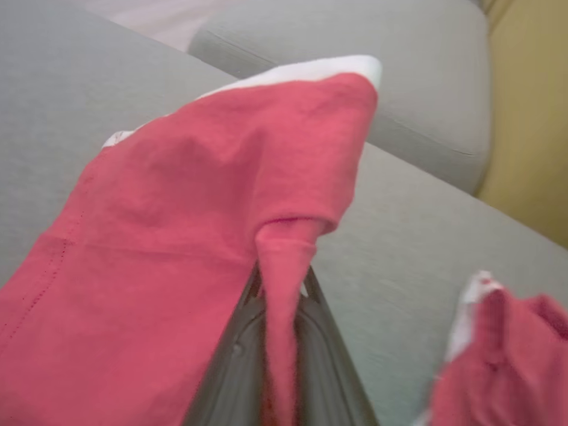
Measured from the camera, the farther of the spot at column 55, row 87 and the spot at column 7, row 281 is the spot at column 55, row 87.
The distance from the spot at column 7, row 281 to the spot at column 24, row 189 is 6.8 cm.
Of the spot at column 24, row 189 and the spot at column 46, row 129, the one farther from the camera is the spot at column 46, row 129.
